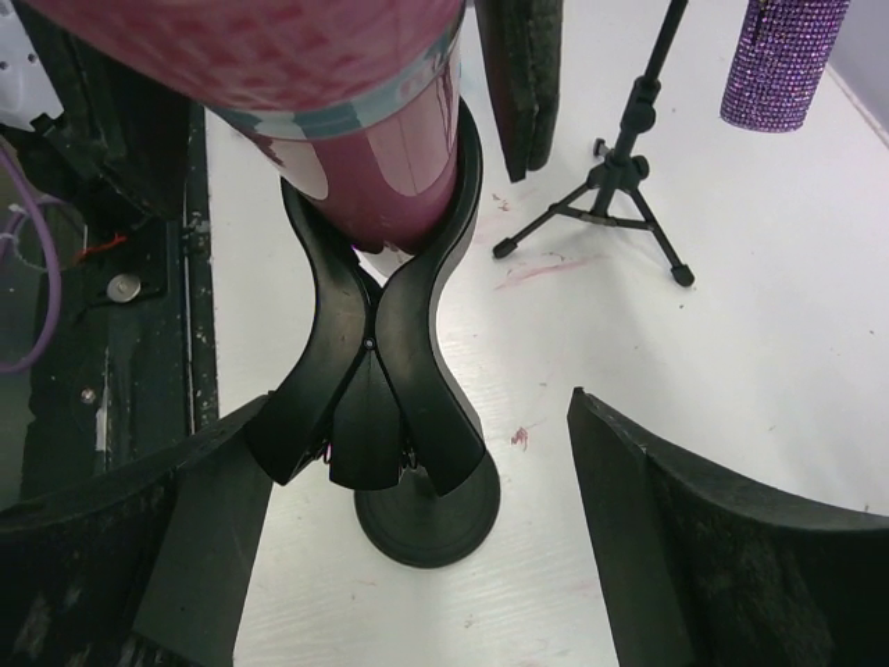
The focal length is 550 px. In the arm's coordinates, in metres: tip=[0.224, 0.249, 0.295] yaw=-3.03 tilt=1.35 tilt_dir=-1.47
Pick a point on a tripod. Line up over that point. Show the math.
Tripod: at (611, 181)
Going straight down, the gripper lands at: (425, 408)
Error right in the image ~ 0.150 m
Error up in the image ~ 0.273 m
Image right, in the arm's axes = (cos(yaw), sin(yaw)) = (cos(-3.03), sin(-3.03)) = (-0.994, -0.111)
Image up, in the arm's axes = (-sin(yaw), cos(yaw)) = (0.111, -0.994)
Move = error right * image right + error up * image up = 0.150 * (-0.994, -0.111) + 0.273 * (0.111, -0.994) = (-0.119, -0.288) m
Goal = tip + move = (0.224, 0.249) + (-0.119, -0.288) = (0.105, -0.039) m
Distance to move = sqrt((-0.119)**2 + (-0.288)**2) = 0.312 m
Lined up already (within 0.02 m)? 0.312 >= 0.02, so no
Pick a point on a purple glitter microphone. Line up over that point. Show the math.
Purple glitter microphone: at (782, 63)
Going straight down, the gripper lands at: (425, 408)
Error right in the image ~ 0.150 m
Error up in the image ~ 0.157 m
Image right, in the arm's axes = (cos(yaw), sin(yaw)) = (cos(-3.03), sin(-3.03)) = (-0.994, -0.111)
Image up, in the arm's axes = (-sin(yaw), cos(yaw)) = (0.111, -0.994)
Move = error right * image right + error up * image up = 0.150 * (-0.994, -0.111) + 0.157 * (0.111, -0.994) = (-0.132, -0.173) m
Goal = tip + move = (0.224, 0.249) + (-0.132, -0.173) = (0.092, 0.076) m
Distance to move = sqrt((-0.132)**2 + (-0.173)**2) = 0.218 m
Lined up already (within 0.02 m)? 0.218 >= 0.02, so no
